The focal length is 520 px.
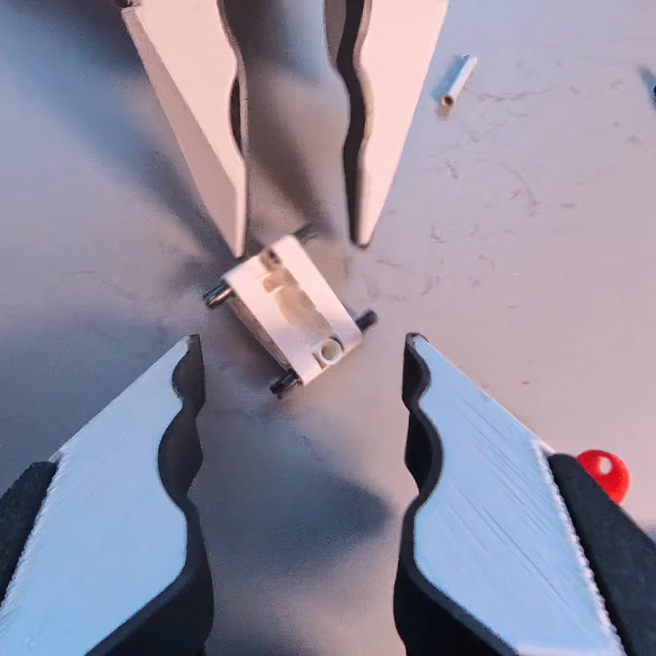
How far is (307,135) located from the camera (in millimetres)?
192

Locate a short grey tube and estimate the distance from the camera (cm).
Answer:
(457,84), 20.7 cm

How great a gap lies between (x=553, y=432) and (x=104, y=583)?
14.7 centimetres

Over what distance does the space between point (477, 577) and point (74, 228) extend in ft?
0.496

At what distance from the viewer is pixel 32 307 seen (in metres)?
0.152

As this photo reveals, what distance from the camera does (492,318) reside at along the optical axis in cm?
18.1

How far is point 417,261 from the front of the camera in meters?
0.183

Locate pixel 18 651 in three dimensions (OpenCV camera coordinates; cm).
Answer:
(-3.7, 3.9, 5.6)

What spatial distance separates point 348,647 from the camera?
13.4 centimetres

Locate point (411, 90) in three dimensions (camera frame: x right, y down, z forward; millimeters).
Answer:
(22, -61, 148)

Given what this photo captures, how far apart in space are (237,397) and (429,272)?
78 millimetres

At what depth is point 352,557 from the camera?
5.65 inches

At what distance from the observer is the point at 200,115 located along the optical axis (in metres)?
0.137

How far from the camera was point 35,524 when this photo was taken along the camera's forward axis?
74 mm
